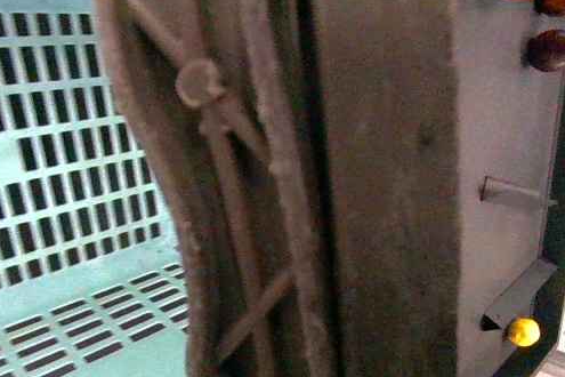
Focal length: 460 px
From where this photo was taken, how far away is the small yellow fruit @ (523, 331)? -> 110.7 cm
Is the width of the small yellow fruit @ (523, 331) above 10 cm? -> No
